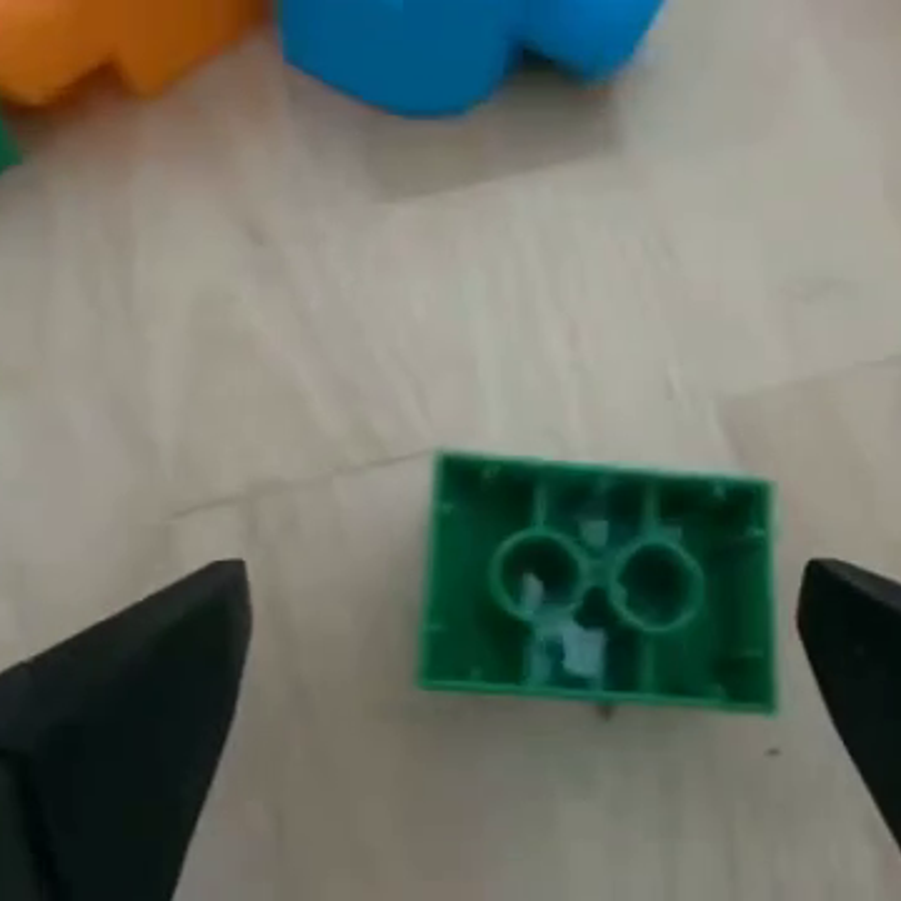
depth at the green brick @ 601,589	111 millimetres.
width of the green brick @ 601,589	31 millimetres.
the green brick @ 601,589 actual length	47 millimetres.
